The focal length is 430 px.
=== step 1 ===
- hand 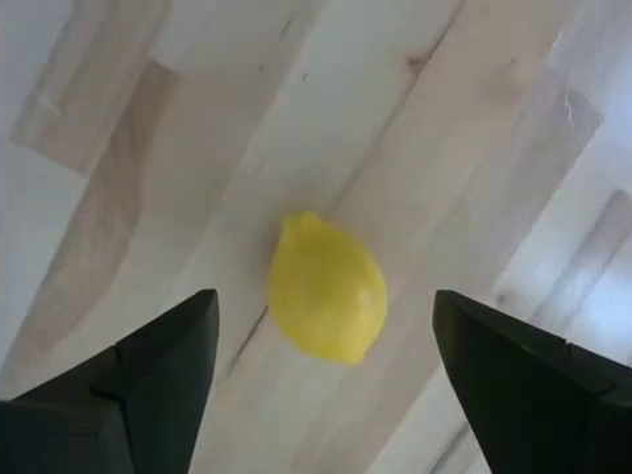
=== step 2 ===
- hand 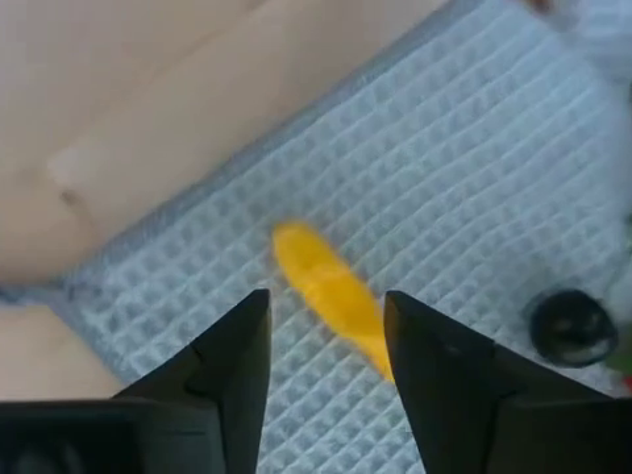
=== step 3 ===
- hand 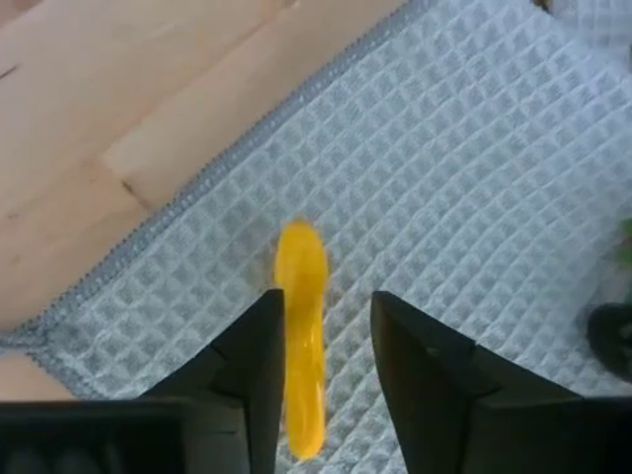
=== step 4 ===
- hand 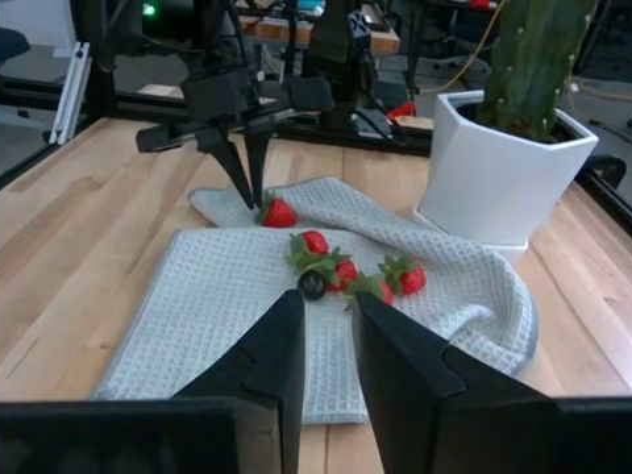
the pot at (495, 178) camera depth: 378 millimeters
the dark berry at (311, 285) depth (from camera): 358 millimeters
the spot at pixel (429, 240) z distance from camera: 400 millimeters
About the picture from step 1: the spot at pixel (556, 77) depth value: 190 millimeters
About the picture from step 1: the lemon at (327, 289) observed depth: 146 millimeters
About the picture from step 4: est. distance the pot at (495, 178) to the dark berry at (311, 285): 185 millimeters
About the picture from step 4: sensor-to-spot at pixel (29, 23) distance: 3332 millimeters
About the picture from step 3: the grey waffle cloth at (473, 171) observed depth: 146 millimeters
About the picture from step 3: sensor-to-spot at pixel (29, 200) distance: 115 millimeters
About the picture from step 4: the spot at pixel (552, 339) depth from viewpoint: 364 millimeters
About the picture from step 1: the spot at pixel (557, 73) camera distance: 189 millimeters
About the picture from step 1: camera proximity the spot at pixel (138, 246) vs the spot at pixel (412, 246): The spot at pixel (138, 246)
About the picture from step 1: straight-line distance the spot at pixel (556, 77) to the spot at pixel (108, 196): 193 millimeters
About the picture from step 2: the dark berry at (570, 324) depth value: 139 millimeters
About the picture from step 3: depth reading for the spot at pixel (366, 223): 136 millimeters
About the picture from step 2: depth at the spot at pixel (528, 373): 65 millimeters
